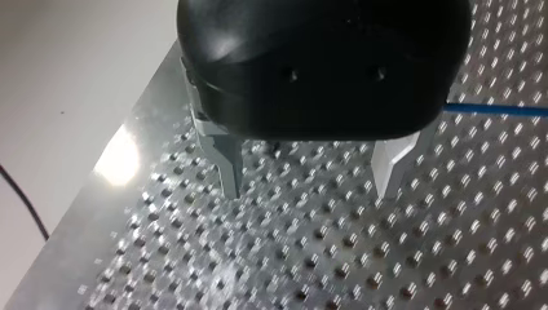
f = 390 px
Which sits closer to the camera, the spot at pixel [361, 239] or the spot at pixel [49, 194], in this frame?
spot at pixel [361, 239]

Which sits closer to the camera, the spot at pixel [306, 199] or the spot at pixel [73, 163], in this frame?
spot at pixel [306, 199]

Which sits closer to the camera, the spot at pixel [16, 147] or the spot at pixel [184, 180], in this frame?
spot at pixel [184, 180]

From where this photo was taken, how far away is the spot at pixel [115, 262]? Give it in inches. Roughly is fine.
11

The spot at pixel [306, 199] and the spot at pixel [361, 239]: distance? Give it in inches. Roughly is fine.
2

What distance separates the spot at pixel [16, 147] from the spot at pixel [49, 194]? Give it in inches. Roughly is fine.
11

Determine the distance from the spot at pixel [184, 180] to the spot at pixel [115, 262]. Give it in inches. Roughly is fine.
3

